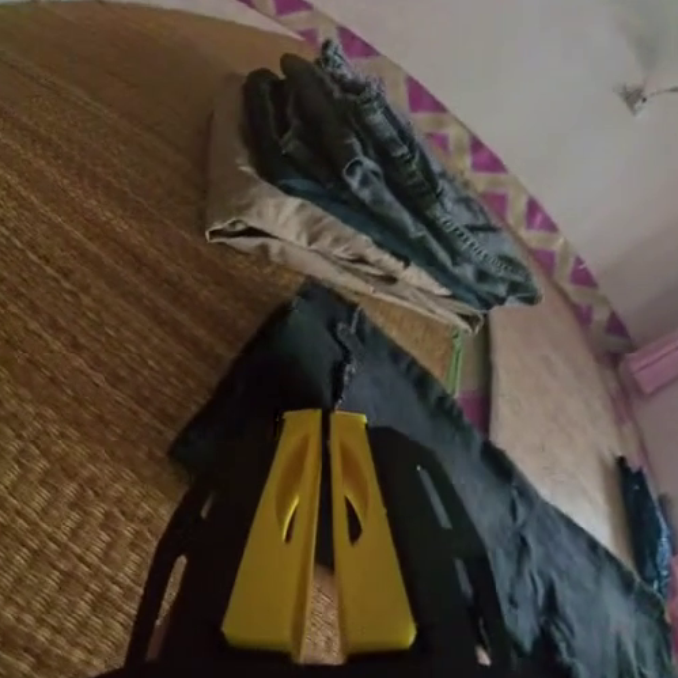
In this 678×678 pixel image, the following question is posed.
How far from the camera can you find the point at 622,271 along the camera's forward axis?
203.9 cm

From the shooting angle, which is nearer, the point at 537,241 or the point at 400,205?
the point at 400,205

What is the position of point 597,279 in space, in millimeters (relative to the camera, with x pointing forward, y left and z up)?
(2119, -1616, 434)

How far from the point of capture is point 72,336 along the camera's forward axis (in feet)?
0.673

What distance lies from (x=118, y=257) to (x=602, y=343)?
9.335ft

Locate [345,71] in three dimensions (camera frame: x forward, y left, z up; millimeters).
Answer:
(389, -10, 309)

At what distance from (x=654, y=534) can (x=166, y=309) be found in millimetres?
1195

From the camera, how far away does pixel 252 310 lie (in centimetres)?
31.7

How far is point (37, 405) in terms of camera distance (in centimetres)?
16.8

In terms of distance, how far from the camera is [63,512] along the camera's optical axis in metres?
0.147

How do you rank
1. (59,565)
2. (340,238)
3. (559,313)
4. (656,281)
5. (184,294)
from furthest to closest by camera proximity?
(656,281) > (559,313) > (340,238) > (184,294) > (59,565)

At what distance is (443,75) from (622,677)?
2.379 metres

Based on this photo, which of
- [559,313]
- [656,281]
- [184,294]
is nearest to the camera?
[184,294]

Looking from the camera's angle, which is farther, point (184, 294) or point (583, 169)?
point (583, 169)

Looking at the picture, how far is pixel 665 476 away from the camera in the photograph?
156.1 centimetres

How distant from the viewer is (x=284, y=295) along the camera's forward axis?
354 millimetres

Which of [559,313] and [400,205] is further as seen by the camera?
[559,313]

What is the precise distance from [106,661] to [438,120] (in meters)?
2.307

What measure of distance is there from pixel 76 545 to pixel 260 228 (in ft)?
0.898

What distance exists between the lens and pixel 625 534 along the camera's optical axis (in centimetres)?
72.9

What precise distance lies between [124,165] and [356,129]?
0.746 ft

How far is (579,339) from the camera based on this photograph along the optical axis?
5.288ft

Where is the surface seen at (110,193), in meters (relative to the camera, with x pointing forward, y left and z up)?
(0.294, 0.196, 0.135)
